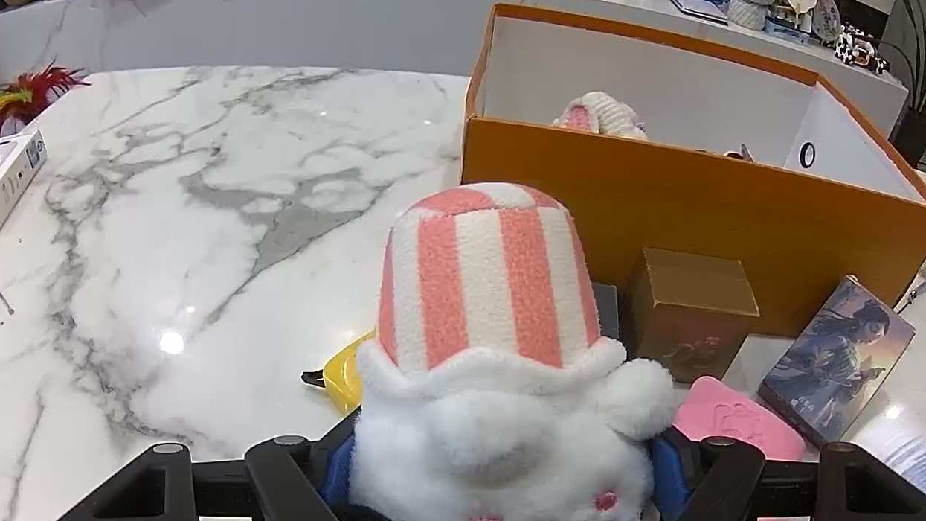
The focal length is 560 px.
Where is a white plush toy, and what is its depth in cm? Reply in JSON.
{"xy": [503, 425], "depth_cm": 9.8}
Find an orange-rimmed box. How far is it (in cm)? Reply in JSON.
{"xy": [829, 203], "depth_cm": 25.7}
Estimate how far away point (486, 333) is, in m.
0.11
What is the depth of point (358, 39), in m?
1.40
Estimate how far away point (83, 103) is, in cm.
46.7
